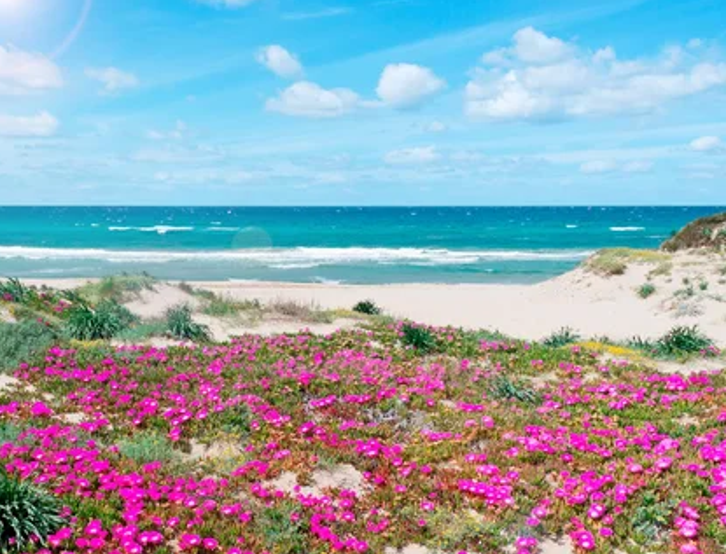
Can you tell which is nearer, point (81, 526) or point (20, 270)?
point (81, 526)

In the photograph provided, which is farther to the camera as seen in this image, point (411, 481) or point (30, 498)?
point (411, 481)

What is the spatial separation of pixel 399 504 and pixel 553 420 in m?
3.44

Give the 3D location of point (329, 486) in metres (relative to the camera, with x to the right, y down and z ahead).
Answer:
(-0.37, 2.34, 7.49)

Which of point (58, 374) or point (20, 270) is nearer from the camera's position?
point (58, 374)

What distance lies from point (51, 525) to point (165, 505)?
1.11 meters

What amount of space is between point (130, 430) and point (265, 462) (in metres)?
2.15

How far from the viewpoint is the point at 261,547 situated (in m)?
6.13

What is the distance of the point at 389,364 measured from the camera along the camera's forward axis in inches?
489

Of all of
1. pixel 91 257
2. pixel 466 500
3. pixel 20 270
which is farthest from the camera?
pixel 91 257

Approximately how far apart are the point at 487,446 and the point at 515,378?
3.51 metres

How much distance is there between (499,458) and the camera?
8.24 metres

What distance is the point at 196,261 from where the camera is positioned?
53.1 meters

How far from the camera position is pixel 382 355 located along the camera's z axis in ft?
44.0

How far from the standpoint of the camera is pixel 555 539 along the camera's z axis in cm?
678

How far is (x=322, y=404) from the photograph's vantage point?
32.8ft

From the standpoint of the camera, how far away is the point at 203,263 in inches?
2037

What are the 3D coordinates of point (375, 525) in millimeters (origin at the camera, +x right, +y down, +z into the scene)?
(120, 2479, 6704)

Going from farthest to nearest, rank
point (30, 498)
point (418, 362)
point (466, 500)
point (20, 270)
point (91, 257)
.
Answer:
point (91, 257)
point (20, 270)
point (418, 362)
point (466, 500)
point (30, 498)

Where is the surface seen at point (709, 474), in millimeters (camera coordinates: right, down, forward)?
(3854, 2217, 7800)

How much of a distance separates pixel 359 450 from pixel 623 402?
172 inches

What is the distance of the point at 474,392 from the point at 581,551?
14.8 feet

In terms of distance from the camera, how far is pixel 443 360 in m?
13.1
